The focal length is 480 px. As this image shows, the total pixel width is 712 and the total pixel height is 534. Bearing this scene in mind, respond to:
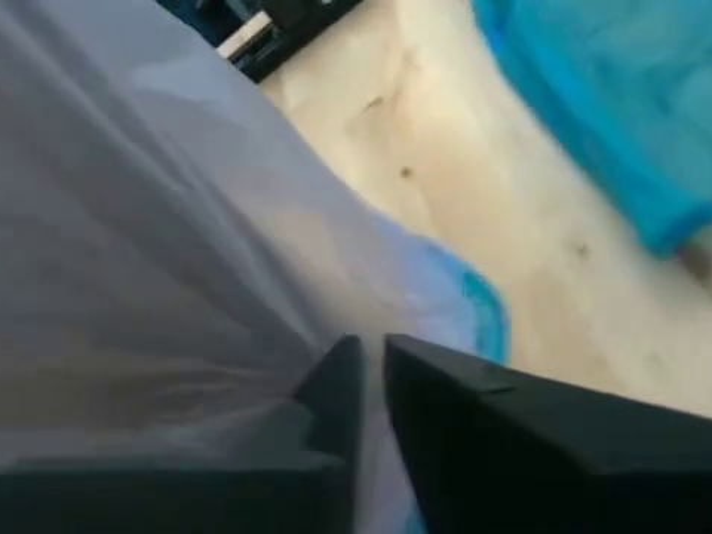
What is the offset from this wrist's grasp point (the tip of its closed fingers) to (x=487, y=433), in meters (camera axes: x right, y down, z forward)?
(0.014, 0.003, -0.044)

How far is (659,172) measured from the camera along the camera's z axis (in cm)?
19.8

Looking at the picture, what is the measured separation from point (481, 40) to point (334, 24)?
20.7 centimetres

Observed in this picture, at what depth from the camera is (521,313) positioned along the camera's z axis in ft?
0.80

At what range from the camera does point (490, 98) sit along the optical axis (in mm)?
327

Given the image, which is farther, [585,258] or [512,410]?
[585,258]

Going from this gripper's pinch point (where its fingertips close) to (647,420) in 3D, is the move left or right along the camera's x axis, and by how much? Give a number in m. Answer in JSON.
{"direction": "right", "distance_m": 0.030}

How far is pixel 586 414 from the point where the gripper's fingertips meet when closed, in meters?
0.06

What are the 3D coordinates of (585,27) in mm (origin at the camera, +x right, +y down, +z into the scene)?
(123, -130, 268)

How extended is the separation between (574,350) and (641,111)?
0.358ft

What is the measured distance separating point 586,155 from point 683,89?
0.150 ft

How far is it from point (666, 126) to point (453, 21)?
23.6 centimetres

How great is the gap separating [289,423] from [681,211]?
0.604 feet

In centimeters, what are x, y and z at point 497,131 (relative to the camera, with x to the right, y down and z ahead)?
(8.8, -8.5, 30.9)

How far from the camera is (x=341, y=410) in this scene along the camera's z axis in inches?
2.82

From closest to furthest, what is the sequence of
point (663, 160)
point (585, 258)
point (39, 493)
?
point (39, 493) < point (663, 160) < point (585, 258)

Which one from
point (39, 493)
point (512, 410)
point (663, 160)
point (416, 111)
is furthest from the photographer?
point (416, 111)

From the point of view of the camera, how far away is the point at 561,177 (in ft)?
0.88

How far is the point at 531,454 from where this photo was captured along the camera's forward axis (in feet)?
0.19

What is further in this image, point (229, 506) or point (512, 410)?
point (512, 410)

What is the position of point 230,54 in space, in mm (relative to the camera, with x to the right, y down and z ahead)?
(-153, -259, 574)

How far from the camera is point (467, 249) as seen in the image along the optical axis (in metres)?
0.28

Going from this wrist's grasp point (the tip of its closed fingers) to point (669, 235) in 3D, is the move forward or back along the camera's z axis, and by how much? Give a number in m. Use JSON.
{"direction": "forward", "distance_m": 0.084}

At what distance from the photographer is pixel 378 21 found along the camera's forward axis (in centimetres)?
45.8

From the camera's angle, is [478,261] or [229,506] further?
[478,261]

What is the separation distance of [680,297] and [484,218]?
10.4 cm

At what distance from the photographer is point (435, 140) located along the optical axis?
337 mm
